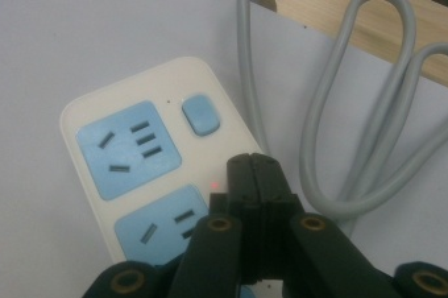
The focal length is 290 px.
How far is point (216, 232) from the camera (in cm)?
6.8
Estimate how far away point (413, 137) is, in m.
0.166
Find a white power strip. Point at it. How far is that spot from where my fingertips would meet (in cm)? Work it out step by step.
Where the fingertips would meet: pixel (247, 174), depth: about 11.2 cm
White power strip: pixel (144, 164), depth: about 11.6 cm
Ahead = object depth - fingertip depth = 11.6 - 11.2 = 0.4 cm
Right of the fingertips: about -4.1 cm
Down from the fingertips: about -0.4 cm
Distance = sqrt(ahead^2 + right^2 + down^2) = sqrt(0.4^2 + (-4.1)^2 + (-0.4)^2) = 4.1 cm
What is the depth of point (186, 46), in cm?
17.3
